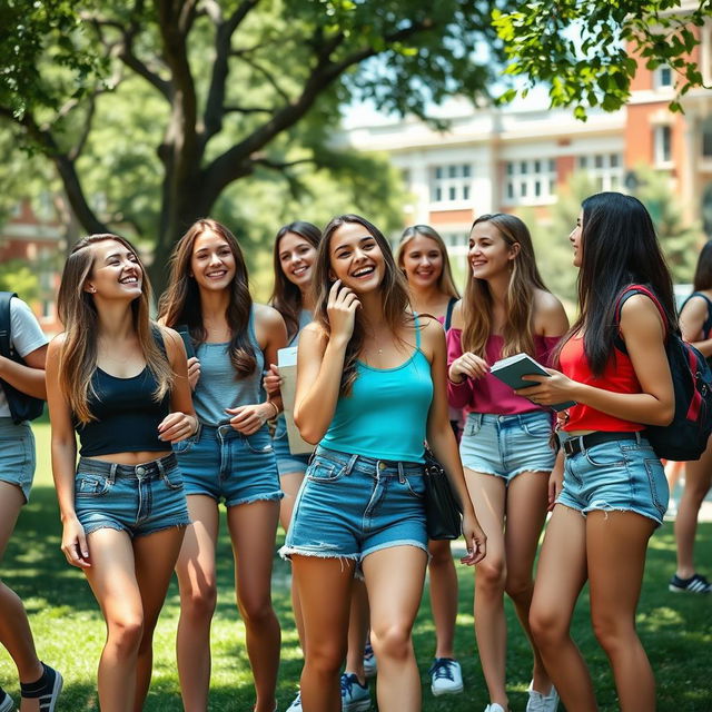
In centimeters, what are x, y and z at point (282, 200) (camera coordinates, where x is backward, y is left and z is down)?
(-3475, 232, -486)

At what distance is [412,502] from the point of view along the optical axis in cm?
441

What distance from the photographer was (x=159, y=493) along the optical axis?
4645 mm

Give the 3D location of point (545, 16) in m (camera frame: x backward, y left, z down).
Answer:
(-6.35, -1.08, -1.94)

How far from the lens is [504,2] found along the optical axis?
576 inches

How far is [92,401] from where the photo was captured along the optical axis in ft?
15.0

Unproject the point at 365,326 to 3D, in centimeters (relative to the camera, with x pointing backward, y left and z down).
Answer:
(-464, -4, -12)

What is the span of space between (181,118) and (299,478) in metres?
10.2

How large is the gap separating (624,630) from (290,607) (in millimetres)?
4630

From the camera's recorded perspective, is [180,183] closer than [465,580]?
No

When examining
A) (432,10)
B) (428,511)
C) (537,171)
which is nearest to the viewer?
(428,511)

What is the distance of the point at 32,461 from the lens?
212 inches

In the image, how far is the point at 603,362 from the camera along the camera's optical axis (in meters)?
4.51

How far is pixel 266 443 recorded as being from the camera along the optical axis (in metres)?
5.57

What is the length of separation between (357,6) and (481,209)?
5380cm

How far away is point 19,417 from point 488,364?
2.40m

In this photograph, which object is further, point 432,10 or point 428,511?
point 432,10

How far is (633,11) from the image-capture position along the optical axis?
598 cm

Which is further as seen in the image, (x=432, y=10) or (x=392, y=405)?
(x=432, y=10)

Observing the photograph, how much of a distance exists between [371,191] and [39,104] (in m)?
17.0

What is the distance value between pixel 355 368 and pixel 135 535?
118 centimetres

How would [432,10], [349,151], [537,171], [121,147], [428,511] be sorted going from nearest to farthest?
[428,511] < [432,10] < [349,151] < [121,147] < [537,171]

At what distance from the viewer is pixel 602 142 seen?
60.1m
